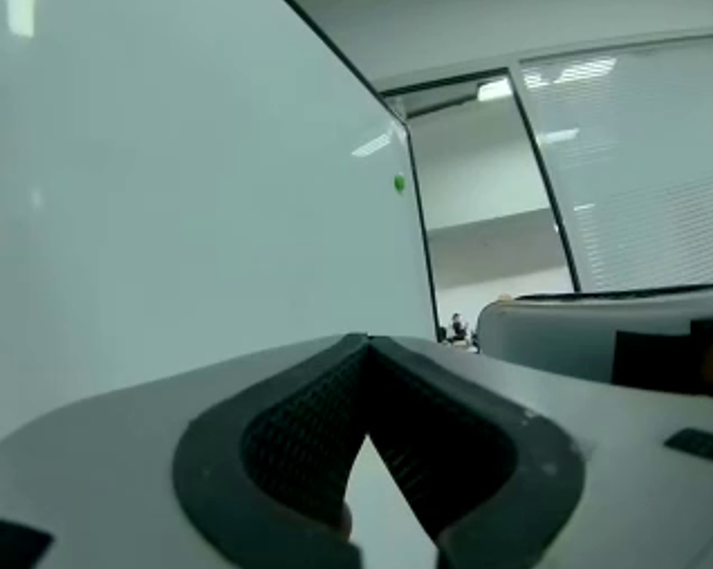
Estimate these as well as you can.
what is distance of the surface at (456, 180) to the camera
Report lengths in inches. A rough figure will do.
120
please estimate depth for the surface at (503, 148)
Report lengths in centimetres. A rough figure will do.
292
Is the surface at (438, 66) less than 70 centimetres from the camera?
No.
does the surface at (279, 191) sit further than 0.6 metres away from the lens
No.
